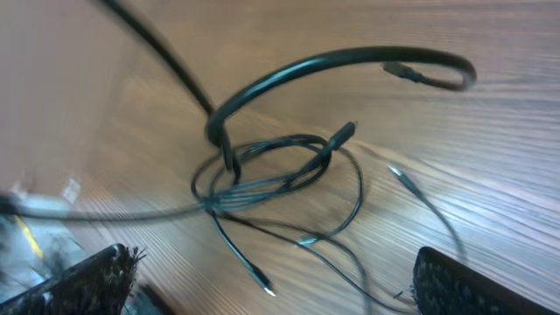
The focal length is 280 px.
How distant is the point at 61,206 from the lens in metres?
0.760

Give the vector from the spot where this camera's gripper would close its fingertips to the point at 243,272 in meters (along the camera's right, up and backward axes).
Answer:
(-0.051, -0.139, -0.329)

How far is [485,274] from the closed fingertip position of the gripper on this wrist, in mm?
294

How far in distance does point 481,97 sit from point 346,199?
7.78 inches

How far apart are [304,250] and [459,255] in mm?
181

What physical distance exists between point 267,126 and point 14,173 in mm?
631

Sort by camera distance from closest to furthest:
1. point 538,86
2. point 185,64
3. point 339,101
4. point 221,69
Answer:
point 538,86, point 339,101, point 221,69, point 185,64

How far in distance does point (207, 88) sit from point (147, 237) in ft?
1.040

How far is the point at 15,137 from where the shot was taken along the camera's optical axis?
64.1 cm

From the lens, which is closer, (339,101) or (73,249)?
(339,101)

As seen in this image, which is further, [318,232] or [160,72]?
[160,72]

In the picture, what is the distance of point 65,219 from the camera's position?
28.95 inches

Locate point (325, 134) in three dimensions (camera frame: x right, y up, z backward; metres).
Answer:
(0.069, 0.032, -0.415)

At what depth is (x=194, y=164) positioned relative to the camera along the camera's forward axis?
53.7 centimetres

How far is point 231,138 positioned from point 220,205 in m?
0.118

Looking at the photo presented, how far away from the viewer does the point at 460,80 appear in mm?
341

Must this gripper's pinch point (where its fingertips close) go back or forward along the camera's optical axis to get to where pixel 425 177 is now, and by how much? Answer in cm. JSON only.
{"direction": "forward", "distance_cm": 23.9}

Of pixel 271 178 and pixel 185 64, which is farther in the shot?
pixel 185 64

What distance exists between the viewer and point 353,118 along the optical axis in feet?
1.308

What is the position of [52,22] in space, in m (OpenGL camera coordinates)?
(-0.509, 0.303, -0.637)

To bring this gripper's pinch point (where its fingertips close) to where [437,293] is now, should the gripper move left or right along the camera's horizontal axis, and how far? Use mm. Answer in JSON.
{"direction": "right", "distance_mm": 46}

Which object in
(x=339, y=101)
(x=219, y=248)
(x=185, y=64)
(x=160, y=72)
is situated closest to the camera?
(x=339, y=101)

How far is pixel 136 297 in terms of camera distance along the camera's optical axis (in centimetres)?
49.4

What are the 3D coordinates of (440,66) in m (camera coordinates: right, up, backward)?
(0.201, 0.111, -0.348)

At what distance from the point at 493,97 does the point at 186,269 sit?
1.650ft

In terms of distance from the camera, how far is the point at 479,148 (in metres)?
0.314

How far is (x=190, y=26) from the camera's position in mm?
671
